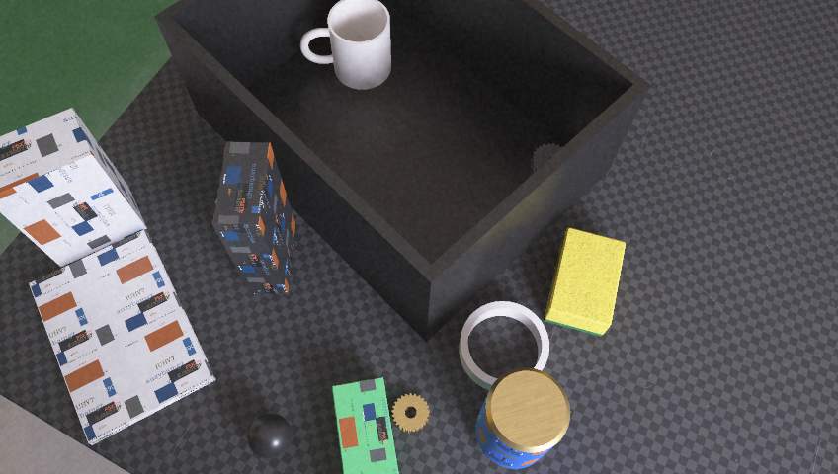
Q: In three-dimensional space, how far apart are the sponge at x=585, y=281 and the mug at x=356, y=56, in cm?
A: 36.8cm
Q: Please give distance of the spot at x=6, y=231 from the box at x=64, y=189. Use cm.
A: 93.5cm
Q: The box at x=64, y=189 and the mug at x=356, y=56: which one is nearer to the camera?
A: the box
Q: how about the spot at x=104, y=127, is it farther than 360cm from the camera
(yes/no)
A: no
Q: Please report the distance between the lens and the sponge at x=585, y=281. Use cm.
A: 75.6cm
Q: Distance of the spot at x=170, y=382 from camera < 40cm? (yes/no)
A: no
